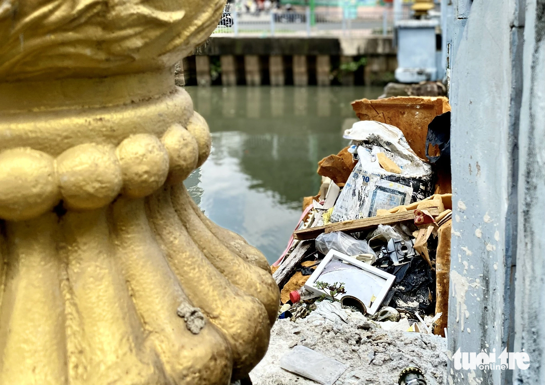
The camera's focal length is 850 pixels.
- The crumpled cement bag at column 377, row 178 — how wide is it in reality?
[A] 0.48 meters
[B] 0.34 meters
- B
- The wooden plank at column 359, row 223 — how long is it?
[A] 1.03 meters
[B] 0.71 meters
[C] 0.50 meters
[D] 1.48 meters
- C
